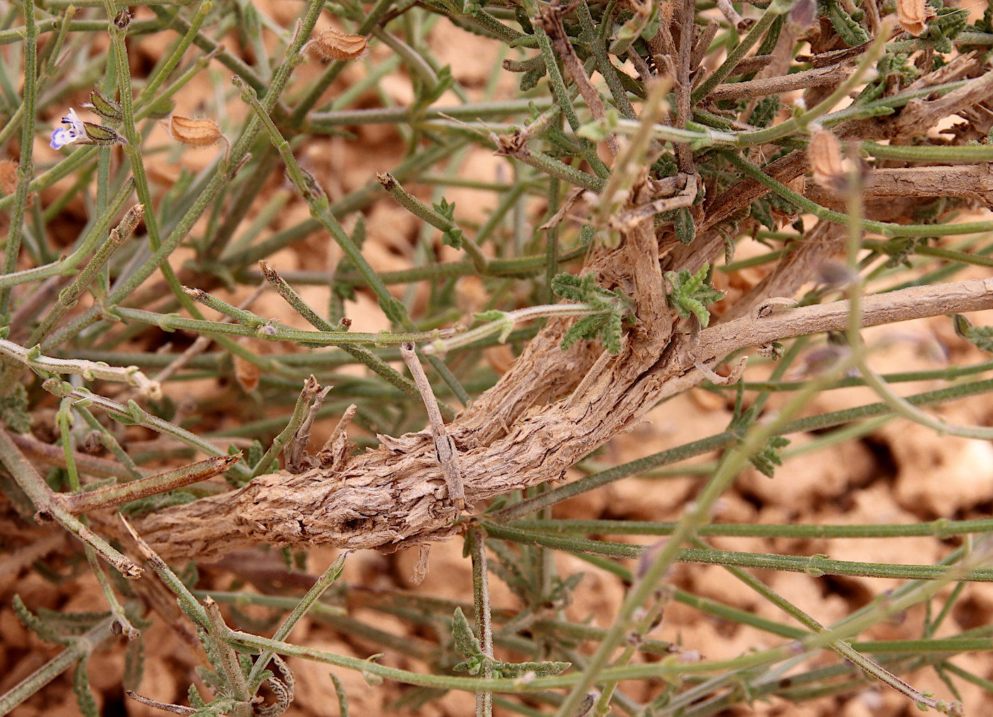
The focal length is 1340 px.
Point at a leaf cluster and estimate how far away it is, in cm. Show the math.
Location: (598, 304)
Edge pixels: (561, 274), (620, 349)
Span in the image = √((620 - 561)² + (349 - 274)²) = 95 px
Real span ≈ 1.3 cm
Distance from the camera = focal length × real span / span in the image = 1340 × 1.3 / 95 = 18.3 cm
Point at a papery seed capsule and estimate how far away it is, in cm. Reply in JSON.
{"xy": [337, 45], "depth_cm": 20.3}
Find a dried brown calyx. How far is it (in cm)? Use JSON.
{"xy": [826, 160], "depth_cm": 16.7}
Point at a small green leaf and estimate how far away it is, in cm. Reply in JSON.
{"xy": [692, 293], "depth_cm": 18.4}
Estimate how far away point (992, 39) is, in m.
0.19
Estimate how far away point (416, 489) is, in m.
0.19
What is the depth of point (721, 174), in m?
0.19
